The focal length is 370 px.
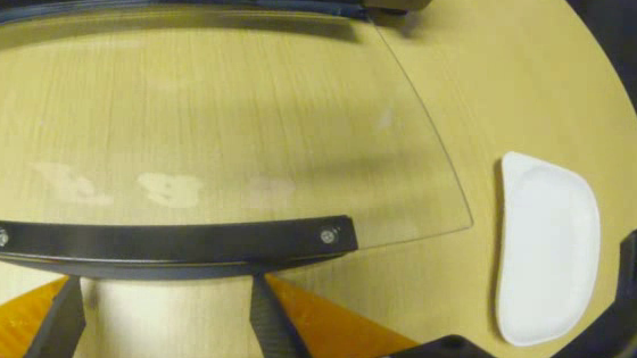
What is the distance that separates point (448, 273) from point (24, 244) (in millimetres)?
193

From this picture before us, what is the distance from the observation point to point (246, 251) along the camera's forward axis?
0.408ft

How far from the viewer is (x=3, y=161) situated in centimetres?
14.1

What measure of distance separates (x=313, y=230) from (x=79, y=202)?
108mm

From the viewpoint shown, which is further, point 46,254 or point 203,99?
point 203,99

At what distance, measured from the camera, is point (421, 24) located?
29.8 centimetres

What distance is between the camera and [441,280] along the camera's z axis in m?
0.183

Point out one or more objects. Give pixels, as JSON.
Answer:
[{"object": "white plate", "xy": [546, 250]}]

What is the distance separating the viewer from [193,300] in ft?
0.483

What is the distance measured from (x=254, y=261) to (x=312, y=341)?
0.130 feet

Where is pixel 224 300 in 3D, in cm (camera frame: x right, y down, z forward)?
(-3.7, 6.1, 15.1)

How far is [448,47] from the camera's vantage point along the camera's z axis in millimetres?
294

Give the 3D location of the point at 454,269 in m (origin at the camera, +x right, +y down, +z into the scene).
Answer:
(0.077, 0.055, 0.188)

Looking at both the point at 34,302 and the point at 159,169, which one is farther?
the point at 159,169

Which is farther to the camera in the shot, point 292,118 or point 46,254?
point 292,118

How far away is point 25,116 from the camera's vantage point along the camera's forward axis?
156mm

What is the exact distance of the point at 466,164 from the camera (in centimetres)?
23.2

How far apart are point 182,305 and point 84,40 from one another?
197mm
